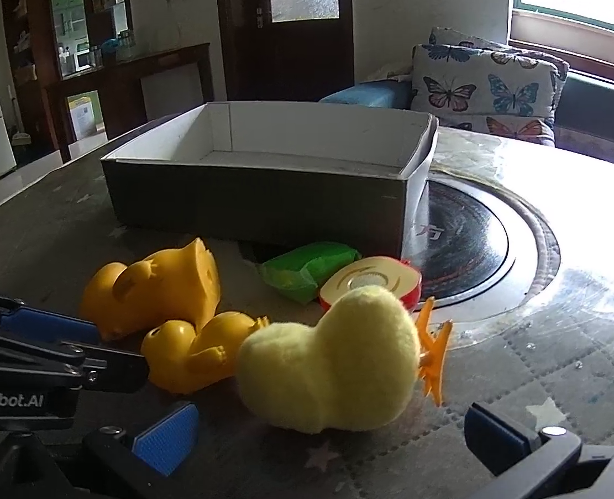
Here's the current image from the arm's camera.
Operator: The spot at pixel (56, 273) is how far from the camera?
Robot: About 33.6 cm
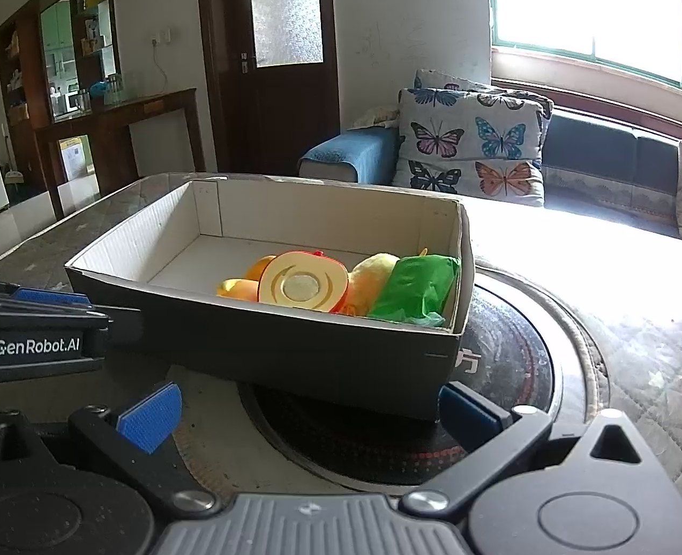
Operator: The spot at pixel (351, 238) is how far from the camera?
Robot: About 37.0 cm
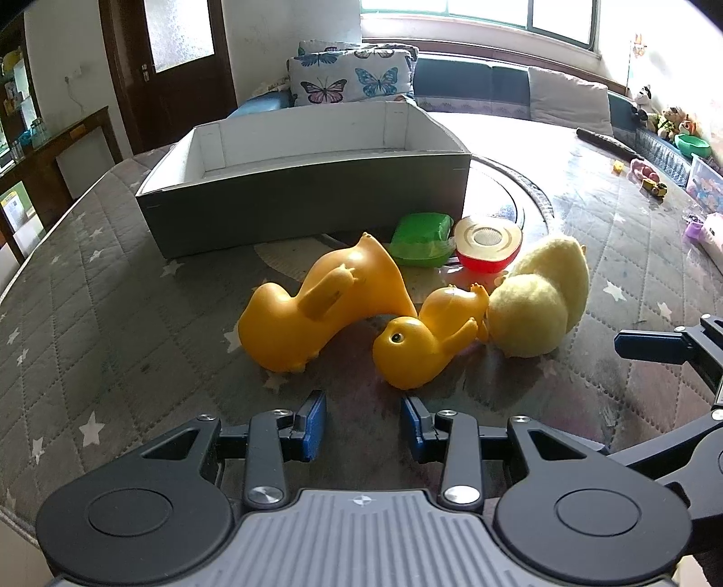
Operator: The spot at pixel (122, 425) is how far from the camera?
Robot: About 14.3 cm
